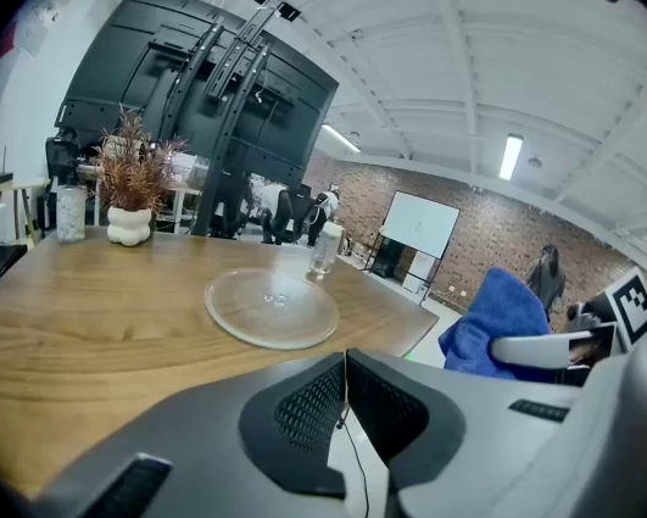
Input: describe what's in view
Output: A wrist camera view past dark gripper jaws shows a wooden table with a clear round glass plate, a potted plant and glass containers, a blue cloth held by another robot gripper on the right, and a room with a brick wall, a whiteboard and the back of a big screen.
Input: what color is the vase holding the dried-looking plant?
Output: The vase is white.
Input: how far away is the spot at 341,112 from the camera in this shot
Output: 297.5 cm
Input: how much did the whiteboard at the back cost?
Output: Can't tell its price from a photo.
